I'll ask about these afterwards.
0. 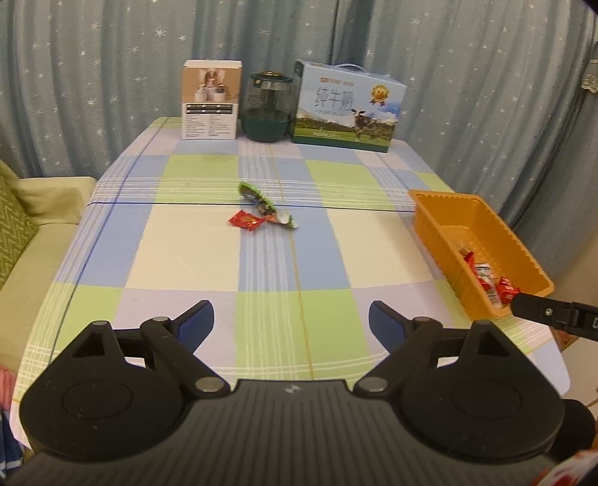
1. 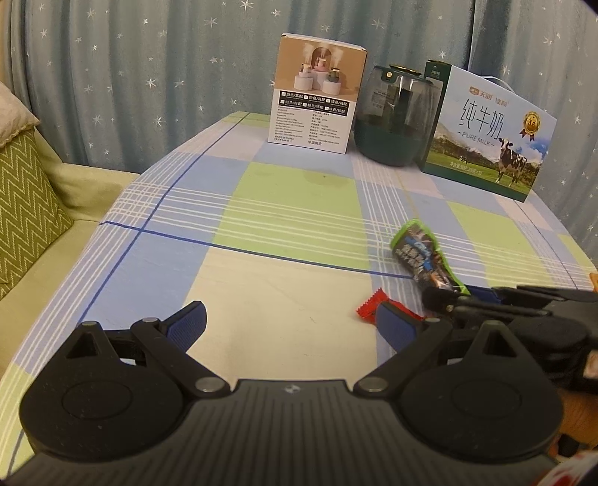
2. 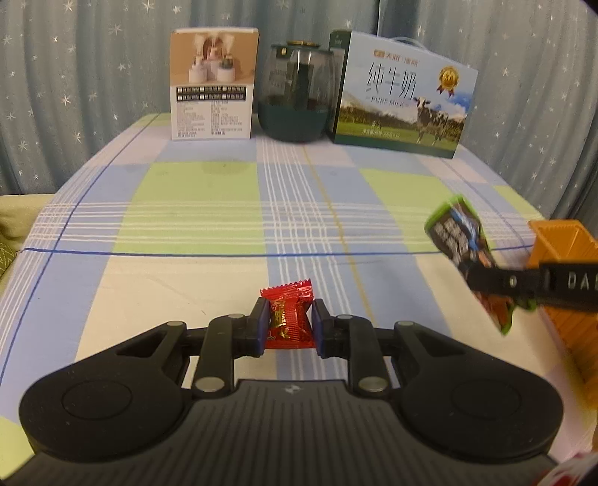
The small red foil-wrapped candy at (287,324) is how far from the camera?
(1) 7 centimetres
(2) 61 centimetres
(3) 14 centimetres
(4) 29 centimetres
(3) 14 centimetres
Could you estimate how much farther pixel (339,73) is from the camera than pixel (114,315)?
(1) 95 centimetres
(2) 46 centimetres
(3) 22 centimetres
(3) 22 centimetres
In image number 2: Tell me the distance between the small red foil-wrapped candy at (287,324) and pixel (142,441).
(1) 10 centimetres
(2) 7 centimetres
(1) 10 centimetres
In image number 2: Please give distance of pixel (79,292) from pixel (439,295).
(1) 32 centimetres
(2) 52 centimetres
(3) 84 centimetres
(1) 32 centimetres
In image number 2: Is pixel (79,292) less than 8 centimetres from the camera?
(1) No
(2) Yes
(1) No
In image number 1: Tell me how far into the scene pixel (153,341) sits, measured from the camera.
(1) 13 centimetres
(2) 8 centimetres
(2) 8 centimetres
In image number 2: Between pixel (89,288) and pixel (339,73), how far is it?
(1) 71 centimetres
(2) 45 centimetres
(2) 45 centimetres
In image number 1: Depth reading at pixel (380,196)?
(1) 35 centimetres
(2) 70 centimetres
(1) 35 centimetres
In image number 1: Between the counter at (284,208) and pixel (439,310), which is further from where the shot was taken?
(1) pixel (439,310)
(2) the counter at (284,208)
(2) the counter at (284,208)
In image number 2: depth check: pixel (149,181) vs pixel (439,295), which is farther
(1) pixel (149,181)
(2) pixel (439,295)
(1) pixel (149,181)
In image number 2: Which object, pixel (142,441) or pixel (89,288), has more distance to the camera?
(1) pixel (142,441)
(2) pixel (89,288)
(2) pixel (89,288)
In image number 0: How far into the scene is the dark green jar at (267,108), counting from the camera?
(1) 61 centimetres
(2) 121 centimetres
(1) 61 centimetres
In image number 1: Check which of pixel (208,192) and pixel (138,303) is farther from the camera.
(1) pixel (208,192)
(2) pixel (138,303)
(1) pixel (208,192)
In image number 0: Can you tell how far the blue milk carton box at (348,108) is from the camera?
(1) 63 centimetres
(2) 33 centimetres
(1) 63 centimetres
